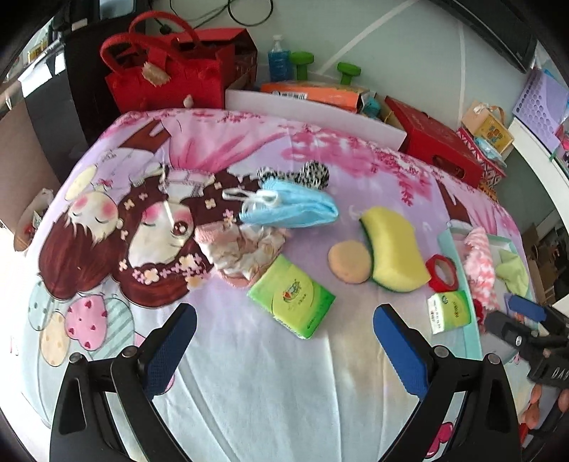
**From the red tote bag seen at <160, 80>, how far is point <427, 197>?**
Looks like 57.3 cm.

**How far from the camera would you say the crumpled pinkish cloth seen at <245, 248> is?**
About 18.6 cm from the camera.

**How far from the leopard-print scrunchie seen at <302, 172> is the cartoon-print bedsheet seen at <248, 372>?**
About 21.0 cm, straight-line.

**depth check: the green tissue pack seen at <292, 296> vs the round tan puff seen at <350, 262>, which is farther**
That's the round tan puff.

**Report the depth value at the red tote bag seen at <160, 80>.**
I'd estimate 29.6 cm.

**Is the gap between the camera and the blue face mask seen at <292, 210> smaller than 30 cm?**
yes

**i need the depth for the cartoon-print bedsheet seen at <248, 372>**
That's 16.0 cm.

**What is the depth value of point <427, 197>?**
It's roughly 33.2 cm from the lens.

